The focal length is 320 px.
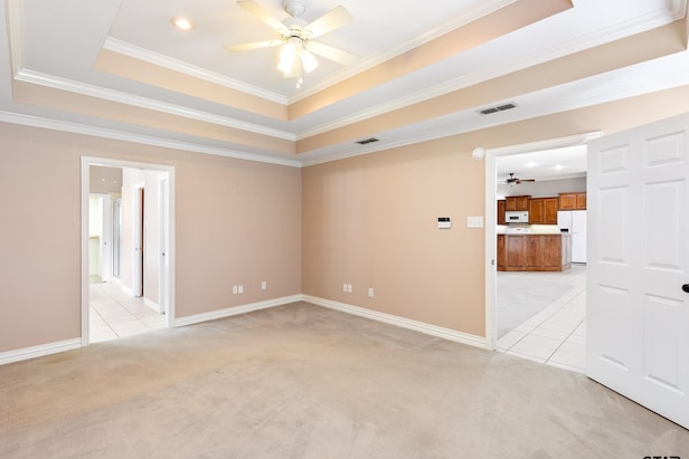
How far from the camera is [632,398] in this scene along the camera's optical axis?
2.60 m

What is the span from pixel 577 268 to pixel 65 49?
1229cm

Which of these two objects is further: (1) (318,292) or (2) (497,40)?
(1) (318,292)

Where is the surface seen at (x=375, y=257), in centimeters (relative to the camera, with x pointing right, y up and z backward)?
(47, -43, -491)

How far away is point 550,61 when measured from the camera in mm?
2714

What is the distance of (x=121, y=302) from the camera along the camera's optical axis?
597 centimetres

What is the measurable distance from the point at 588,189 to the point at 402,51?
217cm

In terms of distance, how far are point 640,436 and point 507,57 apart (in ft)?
9.81

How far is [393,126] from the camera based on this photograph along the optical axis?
154 inches

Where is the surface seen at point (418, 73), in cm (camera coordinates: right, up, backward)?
(71, 150, -307)

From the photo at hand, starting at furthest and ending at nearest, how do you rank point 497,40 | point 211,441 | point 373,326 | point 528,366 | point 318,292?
point 318,292 > point 373,326 > point 528,366 > point 497,40 > point 211,441

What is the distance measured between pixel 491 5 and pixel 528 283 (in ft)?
22.4

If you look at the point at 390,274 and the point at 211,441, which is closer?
the point at 211,441

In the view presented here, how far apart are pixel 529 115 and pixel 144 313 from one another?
6.08 m

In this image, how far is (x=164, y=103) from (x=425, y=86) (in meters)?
2.99

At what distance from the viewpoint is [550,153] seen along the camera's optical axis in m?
6.99

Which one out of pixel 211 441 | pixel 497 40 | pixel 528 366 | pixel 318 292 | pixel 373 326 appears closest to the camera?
pixel 211 441

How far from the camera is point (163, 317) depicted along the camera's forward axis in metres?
4.95

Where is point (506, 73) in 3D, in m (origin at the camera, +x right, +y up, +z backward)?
(1.47, 1.42, -2.93)

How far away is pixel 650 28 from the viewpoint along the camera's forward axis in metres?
2.31

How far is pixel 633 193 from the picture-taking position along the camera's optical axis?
2641mm

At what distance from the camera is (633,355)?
8.58 ft

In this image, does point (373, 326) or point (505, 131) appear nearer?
point (505, 131)
